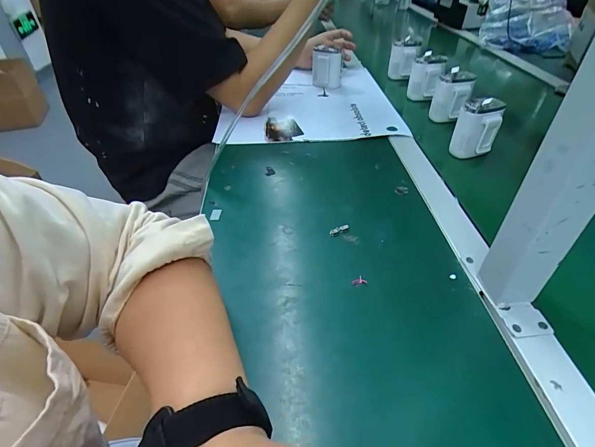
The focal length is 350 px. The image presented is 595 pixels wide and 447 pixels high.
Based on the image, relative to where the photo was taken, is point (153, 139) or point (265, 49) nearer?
point (265, 49)

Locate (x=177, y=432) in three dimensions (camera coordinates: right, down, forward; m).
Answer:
(-0.060, 0.106, 0.175)

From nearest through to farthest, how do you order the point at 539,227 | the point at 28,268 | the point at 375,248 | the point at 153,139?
the point at 28,268 < the point at 539,227 < the point at 375,248 < the point at 153,139

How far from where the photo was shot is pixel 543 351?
11.52 inches

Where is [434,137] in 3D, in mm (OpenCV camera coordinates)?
(272, -170, 686)

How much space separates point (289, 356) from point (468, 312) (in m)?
0.174

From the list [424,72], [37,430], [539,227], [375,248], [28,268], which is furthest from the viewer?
[424,72]

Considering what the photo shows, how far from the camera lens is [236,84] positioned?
61.0 centimetres

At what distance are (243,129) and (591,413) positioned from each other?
23.04 inches

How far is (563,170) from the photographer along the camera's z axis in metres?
0.244

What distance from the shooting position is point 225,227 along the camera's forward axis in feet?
1.425

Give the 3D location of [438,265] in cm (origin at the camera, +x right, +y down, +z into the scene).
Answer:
(15.1, 4.5, 37.1)

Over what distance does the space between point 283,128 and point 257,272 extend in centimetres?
36.2

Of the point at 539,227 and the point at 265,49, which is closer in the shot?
the point at 539,227

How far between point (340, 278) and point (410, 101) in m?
0.543

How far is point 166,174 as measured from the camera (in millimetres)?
733

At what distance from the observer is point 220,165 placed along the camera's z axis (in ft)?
1.725

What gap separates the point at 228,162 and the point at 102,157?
1.299ft

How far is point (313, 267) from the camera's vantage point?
0.376 metres

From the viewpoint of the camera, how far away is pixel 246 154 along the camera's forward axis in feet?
1.895

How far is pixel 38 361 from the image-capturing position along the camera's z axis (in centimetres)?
20.6

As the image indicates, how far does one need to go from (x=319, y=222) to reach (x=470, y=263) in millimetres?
175

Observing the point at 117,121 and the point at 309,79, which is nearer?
the point at 117,121
